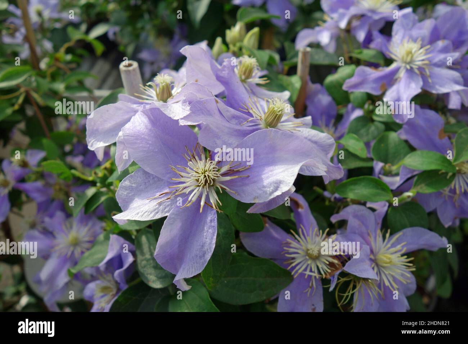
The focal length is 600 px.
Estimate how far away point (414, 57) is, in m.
0.433
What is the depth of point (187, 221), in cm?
32.6
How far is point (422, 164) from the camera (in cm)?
38.2
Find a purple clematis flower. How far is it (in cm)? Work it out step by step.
Location: (197, 183)
Endpoints: (113, 216), (314, 150)
Span in pixels = sqrt((314 - 113)^2 + (216 - 150)^2) = 212 px
Physical span ≈ 11.5 cm
Distance = focal length * physical span / span in pixels = 600 * 11.5 / 212 = 32.5 cm
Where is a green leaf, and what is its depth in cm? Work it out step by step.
Location: (251, 280)
Endpoints: (210, 291), (289, 272)
Span in pixels = sqrt((289 - 210)^2 + (291 - 272)^2) = 81 px
Physical span ≈ 5.0 cm
Distance = focal length * physical span / span in pixels = 600 * 5.0 / 81 = 37.0 cm
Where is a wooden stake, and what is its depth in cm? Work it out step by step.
Location: (304, 79)
Endpoints: (298, 117), (305, 46)
Span in pixels = sqrt((305 - 298)^2 + (117 - 46)^2) = 71 px
Physical span ≈ 5.3 cm
Distance = focal length * physical span / span in pixels = 600 * 5.3 / 71 = 44.8 cm
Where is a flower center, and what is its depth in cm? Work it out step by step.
Location: (202, 178)
Endpoints: (157, 196), (247, 175)
Span in pixels = sqrt((247 - 157)^2 + (196 - 175)^2) = 92 px
Physical span ≈ 5.1 cm
Distance = focal length * physical span / span in pixels = 600 * 5.1 / 92 = 33.3 cm
